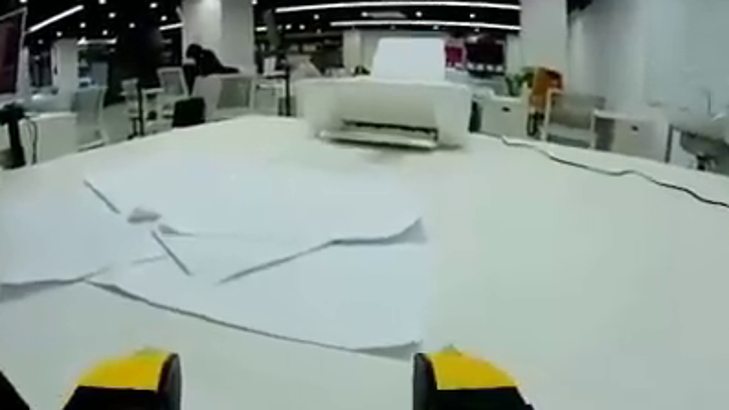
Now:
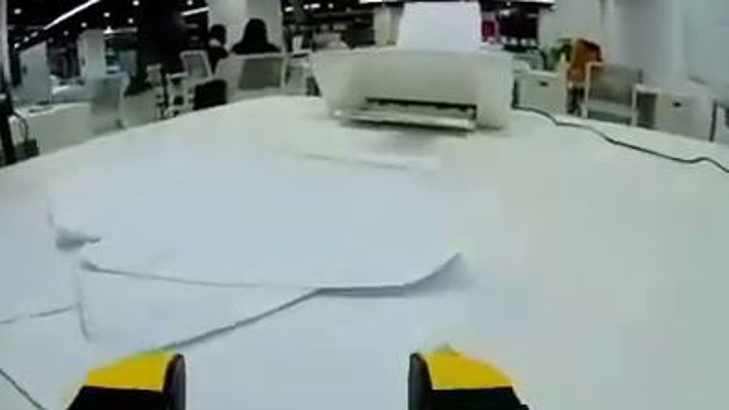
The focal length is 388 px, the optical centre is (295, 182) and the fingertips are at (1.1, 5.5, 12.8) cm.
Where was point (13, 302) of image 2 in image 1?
[109, 256]
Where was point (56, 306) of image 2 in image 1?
[149, 255]
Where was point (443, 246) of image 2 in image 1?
[416, 245]
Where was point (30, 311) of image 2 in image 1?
[128, 260]
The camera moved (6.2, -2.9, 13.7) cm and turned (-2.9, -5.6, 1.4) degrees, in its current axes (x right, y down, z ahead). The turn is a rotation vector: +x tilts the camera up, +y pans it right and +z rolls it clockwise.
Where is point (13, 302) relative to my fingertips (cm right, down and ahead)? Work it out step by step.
In image 1: (109, 256)
Lens distortion: too large to triangulate
Depth by eye ≈ 21.7 cm
Right of the camera ≈ -20.5 cm
Down from the camera ≈ 8.7 cm
Offset = (right, down, depth) - fingertips = (-20.5, 8.7, 21.7) - (1.1, 5.5, 12.8) = (-21.6, 3.2, 8.9) cm
Between the fingers? no
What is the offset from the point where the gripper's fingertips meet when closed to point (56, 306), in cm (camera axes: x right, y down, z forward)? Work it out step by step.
In image 1: (149, 255)
Lens distortion: too large to triangulate
Depth by eye ≈ 21.7 cm
Right of the camera ≈ -16.2 cm
Down from the camera ≈ 8.4 cm
Offset = (right, down, depth) - fingertips = (-16.2, 8.4, 21.7) - (1.1, 5.5, 12.8) = (-17.3, 2.9, 8.9) cm
Between the fingers? no
